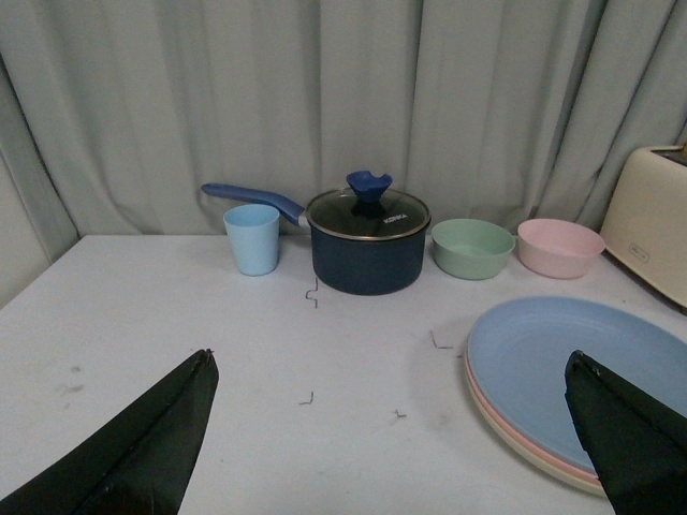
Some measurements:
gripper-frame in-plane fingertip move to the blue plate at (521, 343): Right by 7 inches, down by 10 inches
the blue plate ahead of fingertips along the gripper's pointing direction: 11 inches
